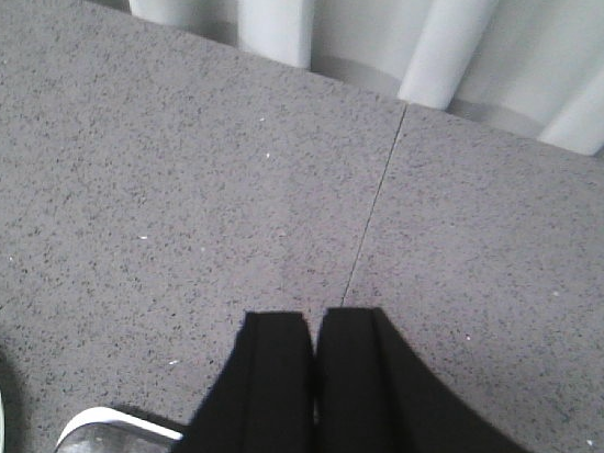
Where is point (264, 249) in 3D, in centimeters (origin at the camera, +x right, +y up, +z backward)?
(-2.9, -1.7, -40.9)

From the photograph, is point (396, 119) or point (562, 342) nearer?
point (562, 342)

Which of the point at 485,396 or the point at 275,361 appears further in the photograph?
the point at 485,396

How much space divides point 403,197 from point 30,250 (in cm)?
28.5

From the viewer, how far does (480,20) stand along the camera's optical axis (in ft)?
1.299

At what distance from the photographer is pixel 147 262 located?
396 millimetres

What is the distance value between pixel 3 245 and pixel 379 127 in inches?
12.13

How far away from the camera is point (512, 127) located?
0.489 meters

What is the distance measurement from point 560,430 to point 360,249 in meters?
0.179

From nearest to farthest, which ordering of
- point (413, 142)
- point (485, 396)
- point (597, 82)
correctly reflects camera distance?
point (485, 396), point (597, 82), point (413, 142)

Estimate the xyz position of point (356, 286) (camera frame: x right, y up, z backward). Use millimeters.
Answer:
(40, -45, -402)

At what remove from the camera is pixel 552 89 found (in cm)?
45.0

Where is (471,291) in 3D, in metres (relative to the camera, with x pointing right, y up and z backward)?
(0.127, -0.048, -0.408)

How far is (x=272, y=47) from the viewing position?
482 millimetres

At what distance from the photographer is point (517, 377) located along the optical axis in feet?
1.253

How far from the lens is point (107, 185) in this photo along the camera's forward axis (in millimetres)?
421

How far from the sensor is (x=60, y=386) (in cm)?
35.2

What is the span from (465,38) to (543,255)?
0.587ft

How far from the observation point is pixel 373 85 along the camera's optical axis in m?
0.492

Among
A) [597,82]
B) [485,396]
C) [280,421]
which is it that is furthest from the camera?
[597,82]

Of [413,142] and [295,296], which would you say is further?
[413,142]

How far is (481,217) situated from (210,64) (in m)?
0.271
